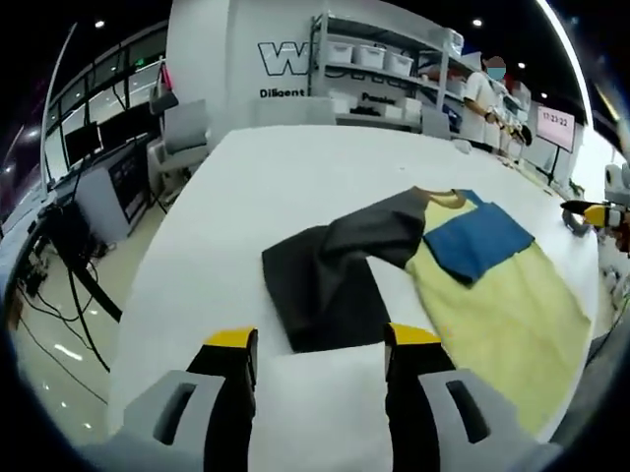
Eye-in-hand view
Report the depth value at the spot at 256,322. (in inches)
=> 6.1
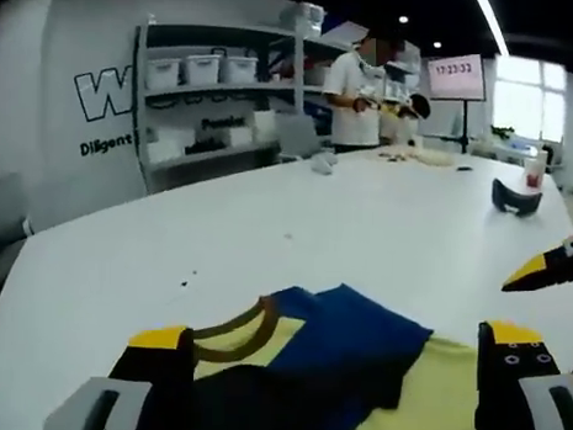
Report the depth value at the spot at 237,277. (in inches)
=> 10.3
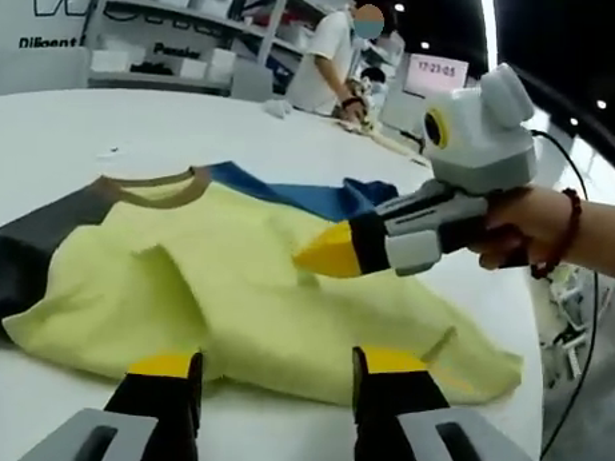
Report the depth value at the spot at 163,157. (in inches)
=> 13.2
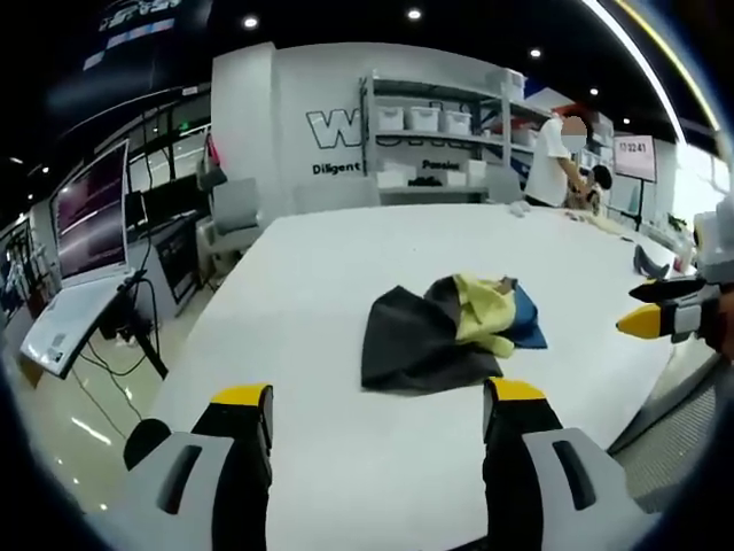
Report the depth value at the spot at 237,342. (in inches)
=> 12.7
